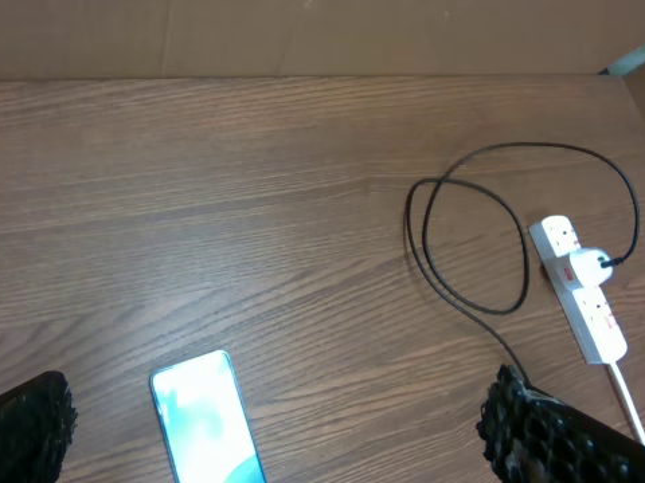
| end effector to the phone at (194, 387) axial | 236 mm |
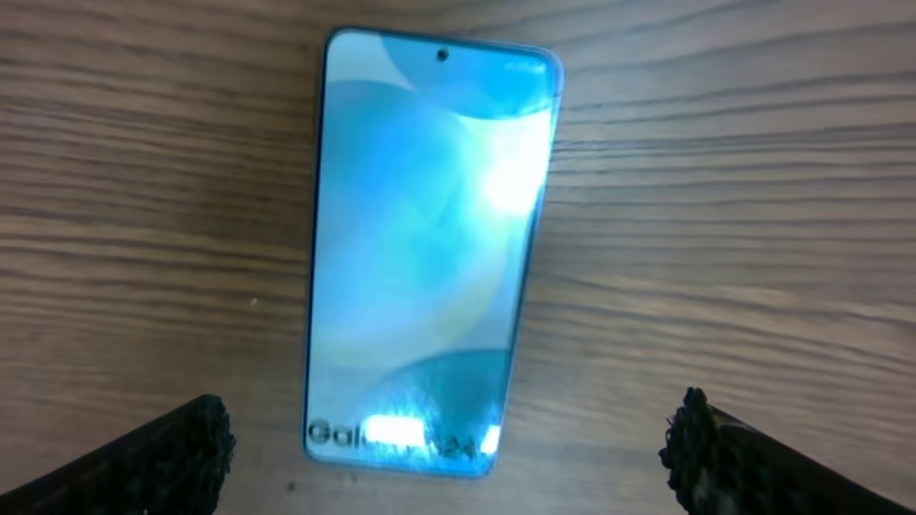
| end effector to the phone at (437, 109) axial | 81 mm |
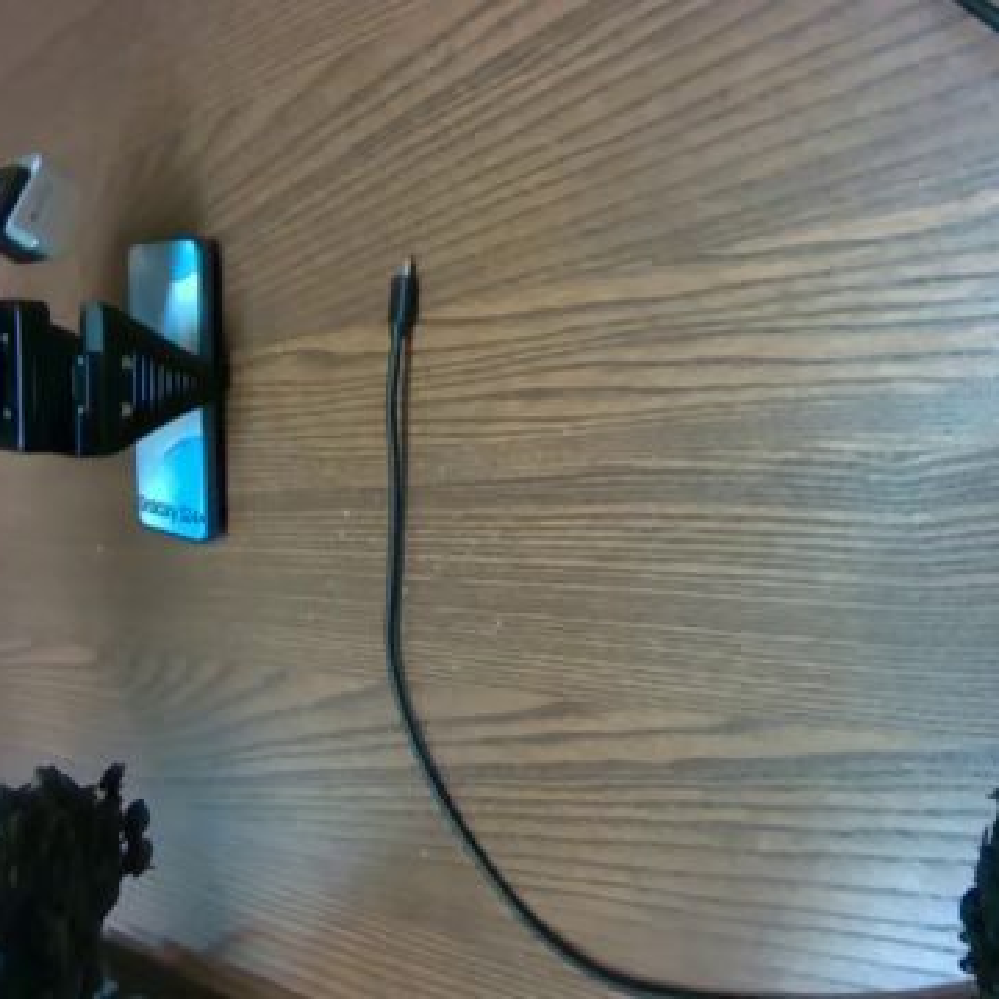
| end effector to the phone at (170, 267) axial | 398 mm |
